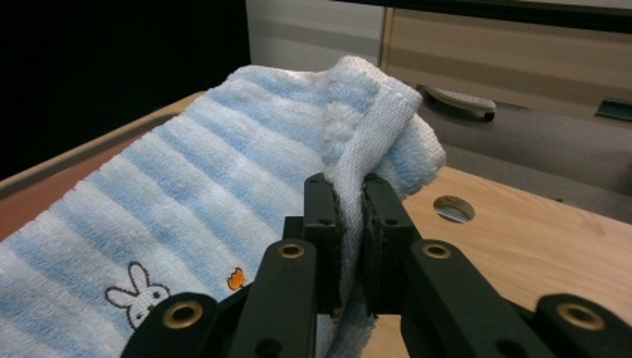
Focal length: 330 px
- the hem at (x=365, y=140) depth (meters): 0.1
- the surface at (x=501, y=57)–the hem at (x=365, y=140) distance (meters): 1.3
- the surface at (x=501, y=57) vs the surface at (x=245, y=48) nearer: surface at (x=501, y=57)
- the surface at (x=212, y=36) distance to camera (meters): 1.3
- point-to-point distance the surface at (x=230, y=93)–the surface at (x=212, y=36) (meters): 1.3
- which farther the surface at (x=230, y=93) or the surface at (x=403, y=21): surface at (x=403, y=21)
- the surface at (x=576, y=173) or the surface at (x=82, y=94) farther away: surface at (x=576, y=173)
